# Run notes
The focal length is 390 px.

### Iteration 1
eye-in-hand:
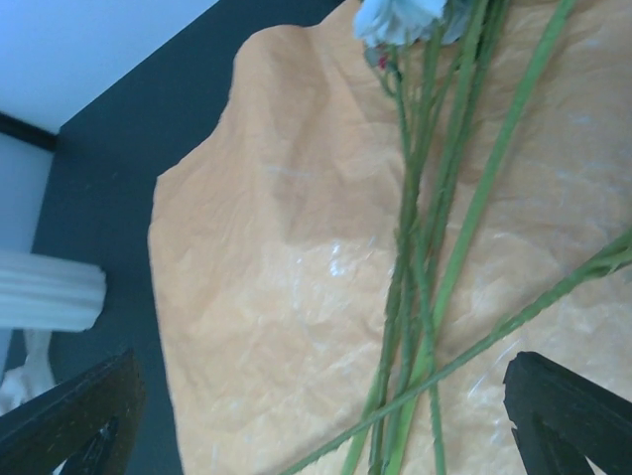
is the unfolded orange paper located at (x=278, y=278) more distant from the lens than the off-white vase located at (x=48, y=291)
no

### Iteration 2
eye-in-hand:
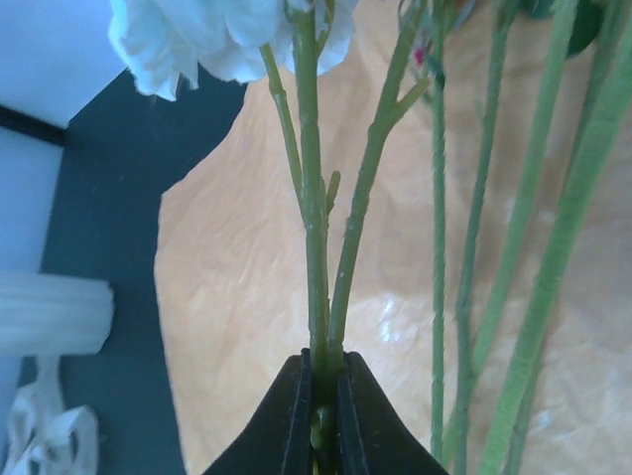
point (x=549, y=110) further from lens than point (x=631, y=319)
yes
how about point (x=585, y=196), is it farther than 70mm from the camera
yes
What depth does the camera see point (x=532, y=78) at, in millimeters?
182
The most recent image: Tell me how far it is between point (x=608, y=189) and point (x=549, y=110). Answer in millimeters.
44

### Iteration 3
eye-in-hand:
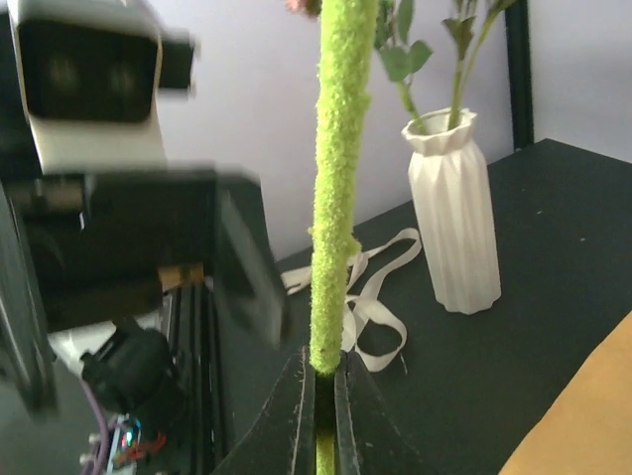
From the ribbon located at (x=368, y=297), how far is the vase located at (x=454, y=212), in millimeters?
198
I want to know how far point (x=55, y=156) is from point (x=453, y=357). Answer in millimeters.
424
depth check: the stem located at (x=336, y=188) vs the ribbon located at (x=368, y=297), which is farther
ribbon

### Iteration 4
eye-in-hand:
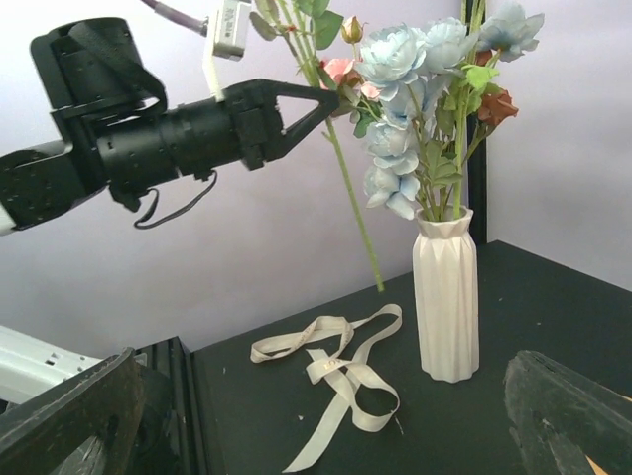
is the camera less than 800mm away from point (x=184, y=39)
yes
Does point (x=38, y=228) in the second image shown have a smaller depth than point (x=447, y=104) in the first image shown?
no
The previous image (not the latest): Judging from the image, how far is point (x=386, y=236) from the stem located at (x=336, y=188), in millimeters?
624

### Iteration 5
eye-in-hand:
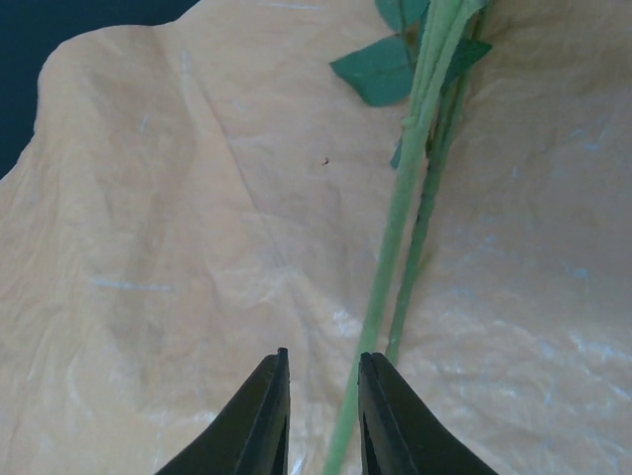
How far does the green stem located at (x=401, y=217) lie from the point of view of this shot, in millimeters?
159
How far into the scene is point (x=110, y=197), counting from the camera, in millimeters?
191
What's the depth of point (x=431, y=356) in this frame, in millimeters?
149
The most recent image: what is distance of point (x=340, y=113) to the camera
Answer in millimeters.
181
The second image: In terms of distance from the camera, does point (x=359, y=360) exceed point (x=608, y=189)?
no

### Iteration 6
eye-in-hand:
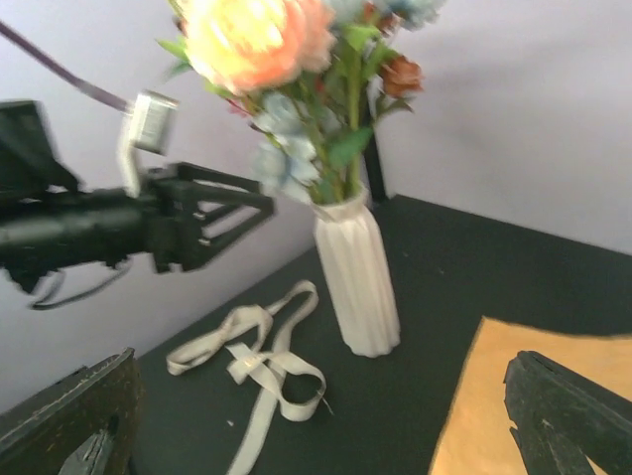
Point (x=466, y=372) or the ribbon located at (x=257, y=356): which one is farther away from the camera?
ribbon located at (x=257, y=356)
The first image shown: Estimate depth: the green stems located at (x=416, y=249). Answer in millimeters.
228
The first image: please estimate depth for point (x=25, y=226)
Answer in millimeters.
727
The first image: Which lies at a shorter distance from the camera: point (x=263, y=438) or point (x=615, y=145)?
point (x=615, y=145)
